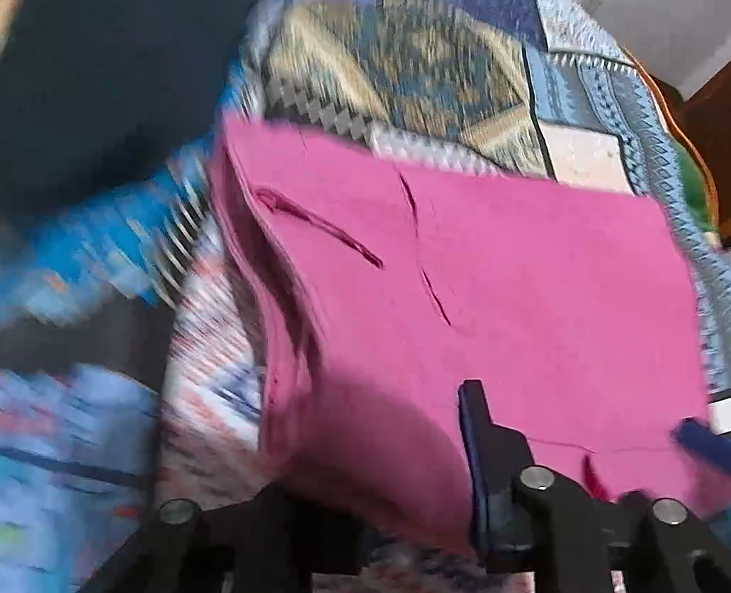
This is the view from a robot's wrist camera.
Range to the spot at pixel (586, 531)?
Maybe 60mm.
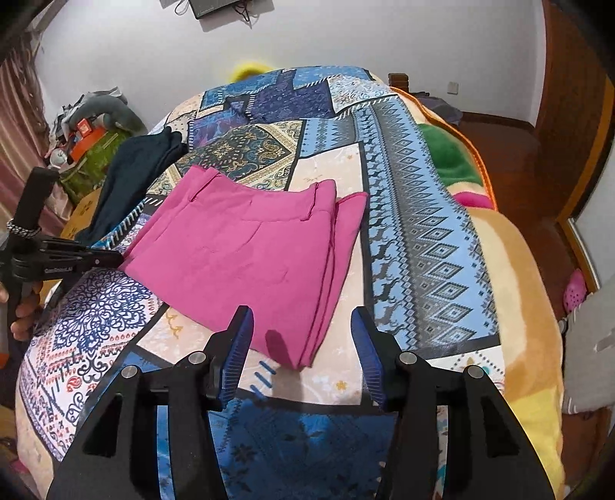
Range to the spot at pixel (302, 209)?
Maybe 213mm.
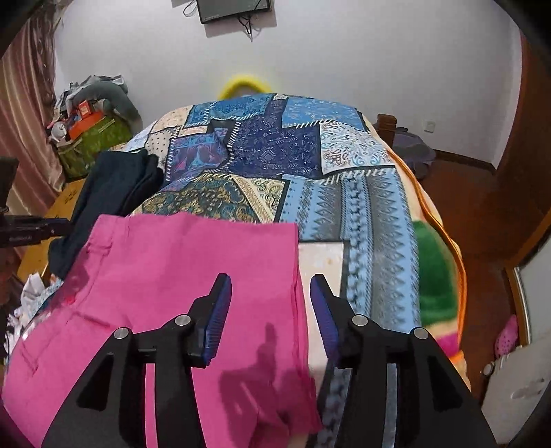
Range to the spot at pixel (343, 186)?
Maybe 310mm.
